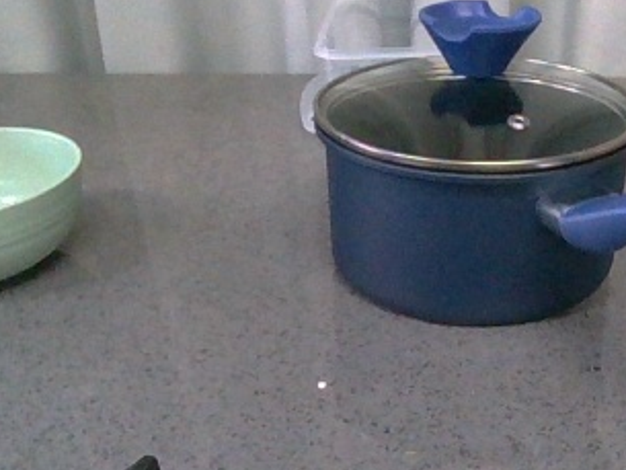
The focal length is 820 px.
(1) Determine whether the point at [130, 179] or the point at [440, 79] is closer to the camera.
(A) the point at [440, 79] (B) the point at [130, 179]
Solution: (A)
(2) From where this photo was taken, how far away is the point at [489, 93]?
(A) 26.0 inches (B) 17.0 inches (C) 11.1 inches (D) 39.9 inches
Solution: (B)
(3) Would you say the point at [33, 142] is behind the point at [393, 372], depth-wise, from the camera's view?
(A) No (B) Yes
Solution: (B)
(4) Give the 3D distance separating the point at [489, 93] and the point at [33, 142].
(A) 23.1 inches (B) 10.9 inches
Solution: (B)
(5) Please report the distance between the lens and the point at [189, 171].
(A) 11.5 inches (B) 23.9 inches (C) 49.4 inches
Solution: (B)
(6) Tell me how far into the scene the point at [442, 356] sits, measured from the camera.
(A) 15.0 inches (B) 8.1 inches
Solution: (A)
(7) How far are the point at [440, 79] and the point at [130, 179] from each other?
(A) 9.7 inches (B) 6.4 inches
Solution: (A)
